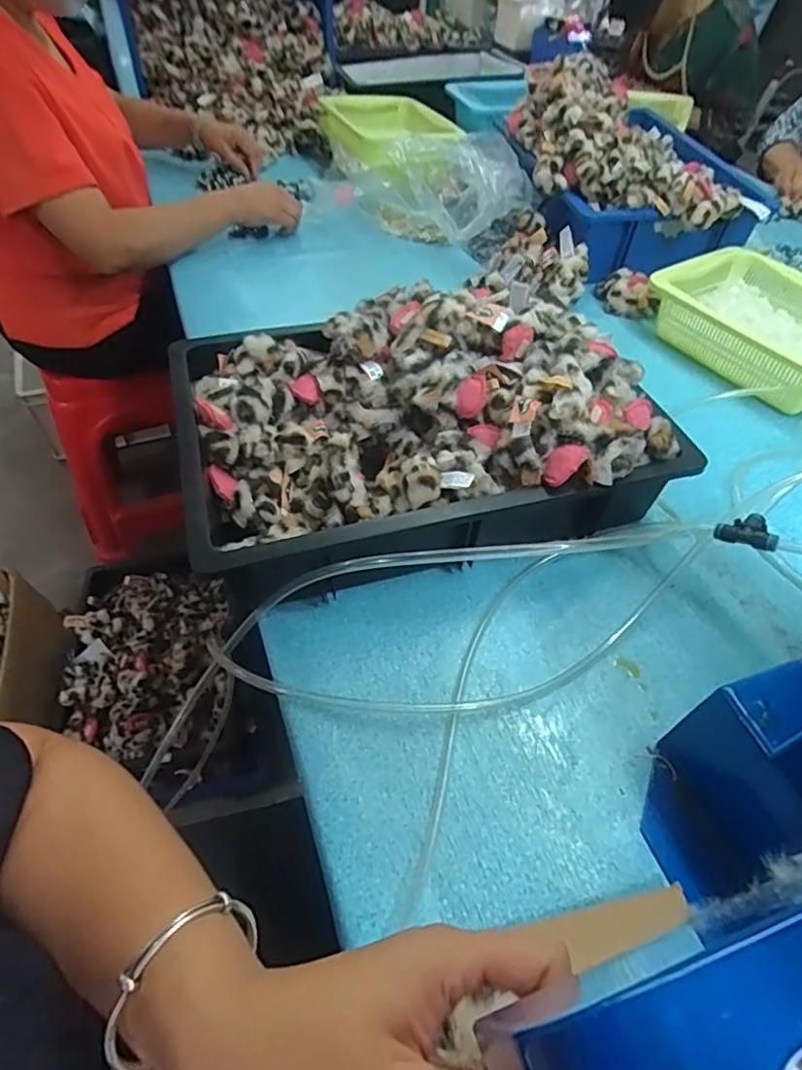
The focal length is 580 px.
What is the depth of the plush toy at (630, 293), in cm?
84.9
